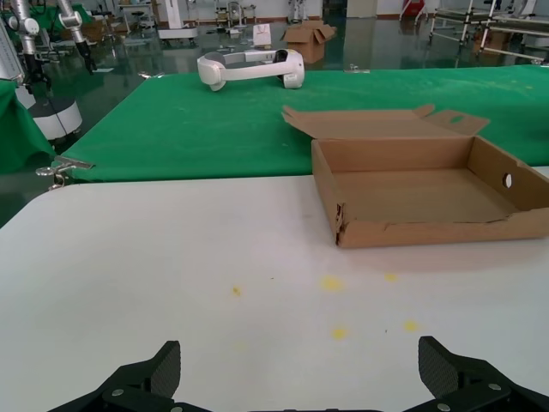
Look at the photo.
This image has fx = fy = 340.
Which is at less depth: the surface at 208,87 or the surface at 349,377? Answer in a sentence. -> The surface at 349,377 sits closer.
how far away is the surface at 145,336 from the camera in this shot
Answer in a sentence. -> Its depth is about 30.7cm.
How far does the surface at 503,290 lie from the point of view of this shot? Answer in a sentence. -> The surface at 503,290 sits about 33.4cm away.
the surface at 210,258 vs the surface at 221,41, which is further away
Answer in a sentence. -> It would be the surface at 221,41.
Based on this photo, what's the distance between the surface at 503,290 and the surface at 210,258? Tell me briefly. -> Roughly 31.1cm in a straight line.
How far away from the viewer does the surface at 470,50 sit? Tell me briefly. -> Roughly 417.0cm from the viewpoint.
